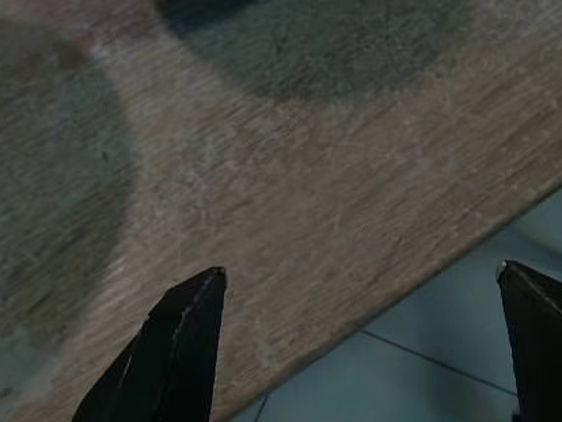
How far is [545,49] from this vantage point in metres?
0.167

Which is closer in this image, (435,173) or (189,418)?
(189,418)

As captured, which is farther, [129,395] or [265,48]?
[265,48]

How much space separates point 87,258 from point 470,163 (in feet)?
0.348

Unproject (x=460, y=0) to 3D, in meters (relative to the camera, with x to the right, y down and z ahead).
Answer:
(0.059, -0.069, 0.180)

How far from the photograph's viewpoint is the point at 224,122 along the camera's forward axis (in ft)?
0.550

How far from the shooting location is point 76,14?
7.76 inches

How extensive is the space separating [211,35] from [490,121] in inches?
3.64

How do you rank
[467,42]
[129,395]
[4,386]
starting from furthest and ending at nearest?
[467,42]
[4,386]
[129,395]

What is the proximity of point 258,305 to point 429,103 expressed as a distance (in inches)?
3.03

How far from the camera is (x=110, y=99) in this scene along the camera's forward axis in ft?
0.581

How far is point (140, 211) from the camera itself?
0.515ft

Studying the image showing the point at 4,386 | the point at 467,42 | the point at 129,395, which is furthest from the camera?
the point at 467,42

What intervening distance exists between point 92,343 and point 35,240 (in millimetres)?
35

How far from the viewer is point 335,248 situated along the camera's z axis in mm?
145

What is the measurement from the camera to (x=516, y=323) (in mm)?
99

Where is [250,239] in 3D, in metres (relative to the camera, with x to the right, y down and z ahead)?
(-0.007, 0.008, 0.149)

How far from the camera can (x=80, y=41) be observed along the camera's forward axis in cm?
19.1

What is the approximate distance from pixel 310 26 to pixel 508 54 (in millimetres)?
63

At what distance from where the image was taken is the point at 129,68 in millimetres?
182

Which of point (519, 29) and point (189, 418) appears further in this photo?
point (519, 29)

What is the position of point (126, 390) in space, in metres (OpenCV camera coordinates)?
(-0.020, 0.024, 0.076)

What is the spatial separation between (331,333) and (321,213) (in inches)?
1.28
